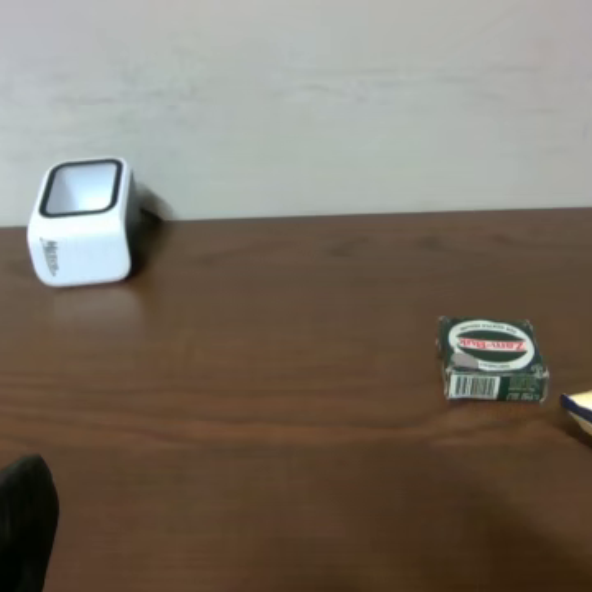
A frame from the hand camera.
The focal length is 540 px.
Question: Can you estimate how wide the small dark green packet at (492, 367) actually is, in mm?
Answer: 63 millimetres.

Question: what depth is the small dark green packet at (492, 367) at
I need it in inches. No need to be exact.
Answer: 13 inches.

